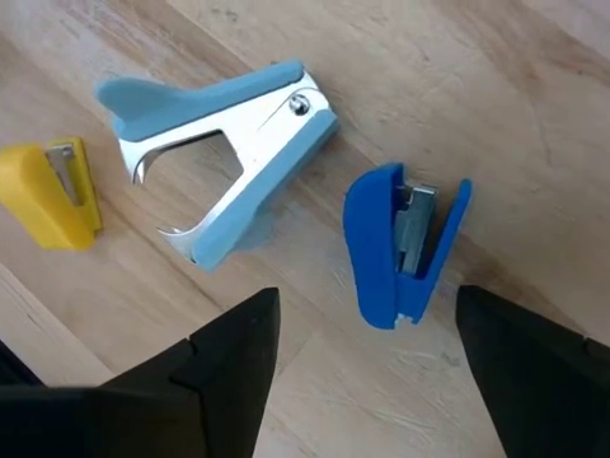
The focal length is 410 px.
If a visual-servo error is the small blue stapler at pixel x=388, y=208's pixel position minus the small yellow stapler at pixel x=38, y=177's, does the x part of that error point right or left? Right
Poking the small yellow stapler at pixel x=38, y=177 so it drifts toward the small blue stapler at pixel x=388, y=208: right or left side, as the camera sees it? Left
